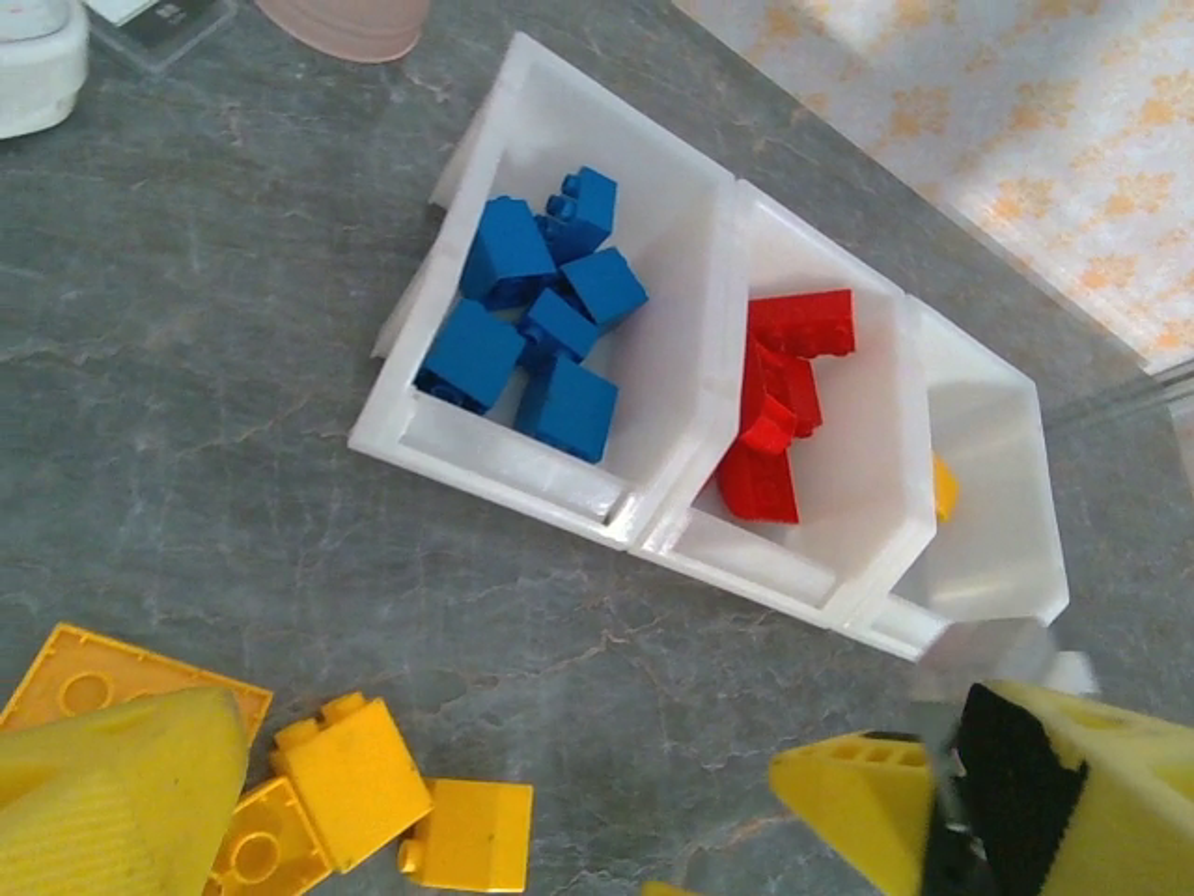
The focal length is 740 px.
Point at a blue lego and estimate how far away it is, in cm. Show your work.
Location: (566, 411)
Opposite edges: (526, 387), (610, 425)
Size in pixels = sqrt((610 - 526)^2 + (425 - 387)^2) = 92 px
Physical size: about 4.0 cm
Depth = focal length * physical size / size in pixels = 740 * 4.0 / 92 = 32.2 cm
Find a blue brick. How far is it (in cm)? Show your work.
Location: (607, 290)
Opposite edges: (582, 257), (622, 320)
Size in pixels = sqrt((622 - 582)^2 + (320 - 257)^2) = 75 px
Physical size: about 3.4 cm
Depth = focal length * physical size / size in pixels = 740 * 3.4 / 75 = 33.5 cm
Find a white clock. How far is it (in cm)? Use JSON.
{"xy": [43, 32], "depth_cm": 24.1}
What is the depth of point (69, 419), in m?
0.239
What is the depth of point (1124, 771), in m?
0.066
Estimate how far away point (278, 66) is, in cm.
33.0
